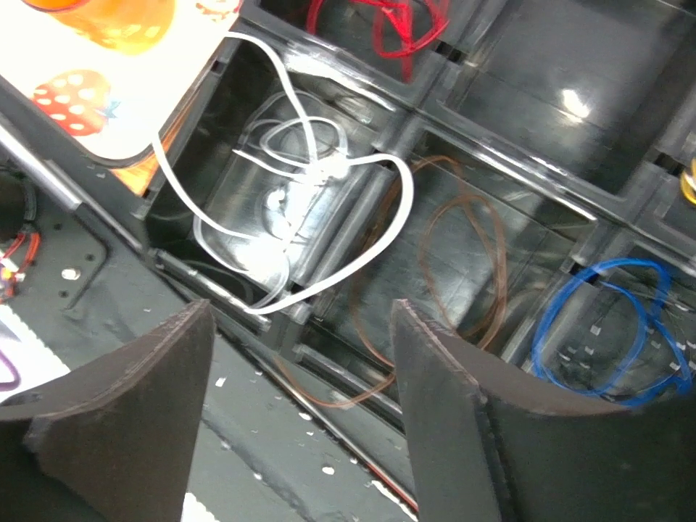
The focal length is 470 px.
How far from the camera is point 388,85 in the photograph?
0.26m

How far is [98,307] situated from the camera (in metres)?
0.37

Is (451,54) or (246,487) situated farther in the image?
(246,487)

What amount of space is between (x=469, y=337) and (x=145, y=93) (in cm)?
31.2

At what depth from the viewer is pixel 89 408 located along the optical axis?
6.5cm

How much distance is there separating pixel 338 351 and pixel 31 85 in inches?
13.49

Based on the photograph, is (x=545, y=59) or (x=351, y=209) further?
(x=545, y=59)

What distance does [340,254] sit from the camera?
27.1 cm

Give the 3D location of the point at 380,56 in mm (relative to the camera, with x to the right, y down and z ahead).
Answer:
(22, -146, 336)

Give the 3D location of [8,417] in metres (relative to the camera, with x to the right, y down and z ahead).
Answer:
(-0.038, 0.018, 0.049)

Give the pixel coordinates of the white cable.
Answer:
(322, 164)

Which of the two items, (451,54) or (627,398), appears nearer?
(451,54)

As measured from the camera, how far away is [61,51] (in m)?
0.37

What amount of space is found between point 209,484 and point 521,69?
1.263 feet

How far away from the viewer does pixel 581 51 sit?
32.3 cm

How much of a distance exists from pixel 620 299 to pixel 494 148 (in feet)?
0.48

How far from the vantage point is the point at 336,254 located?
0.889ft

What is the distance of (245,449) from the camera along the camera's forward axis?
36.2 cm
